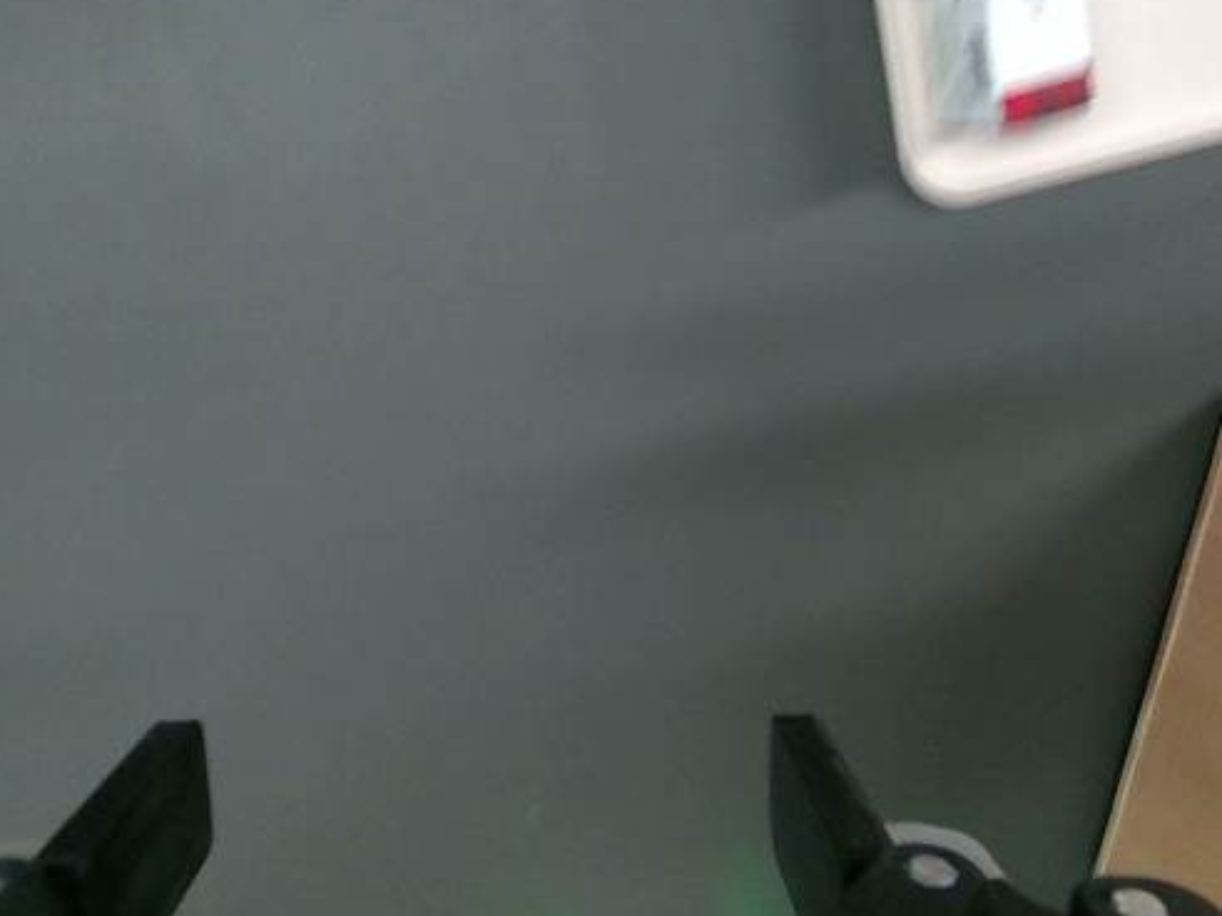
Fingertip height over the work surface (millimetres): 386
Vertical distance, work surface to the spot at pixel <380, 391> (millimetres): 0
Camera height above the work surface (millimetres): 527
